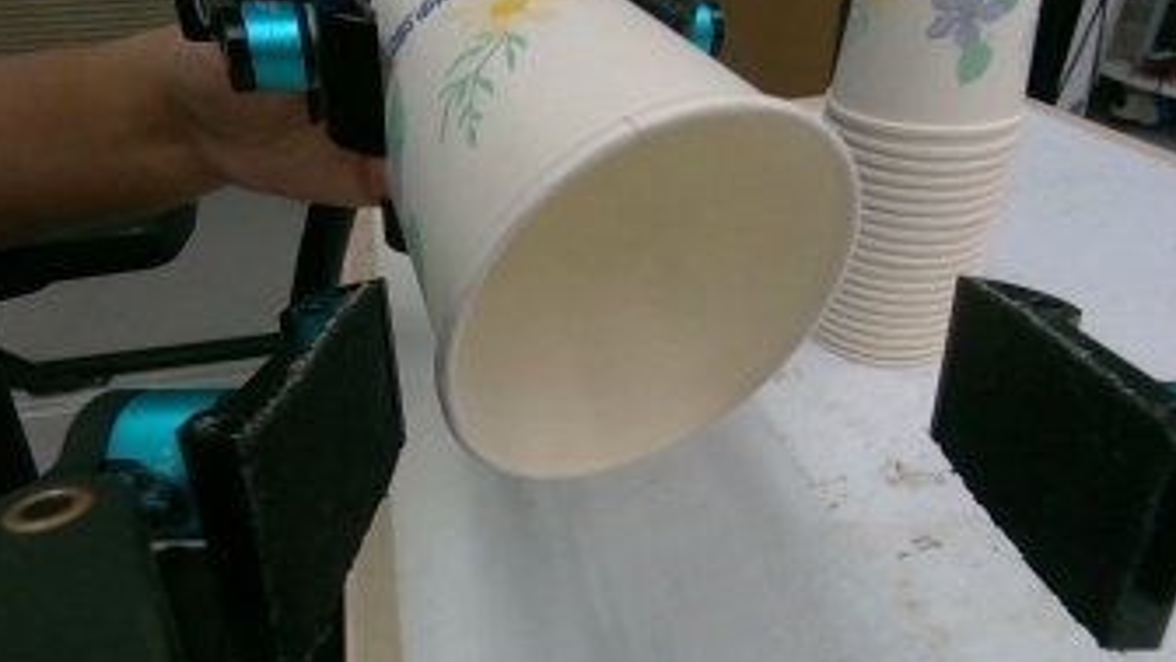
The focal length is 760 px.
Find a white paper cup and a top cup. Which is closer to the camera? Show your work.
White paper cup: pixel (533, 82), depth ≈ 10.0 cm
Top cup: pixel (939, 22), depth ≈ 24.6 cm
Depths: 10.0 < 24.6
Answer: white paper cup
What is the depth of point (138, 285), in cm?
166.1
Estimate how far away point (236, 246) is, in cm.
182.2
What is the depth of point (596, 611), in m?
0.224
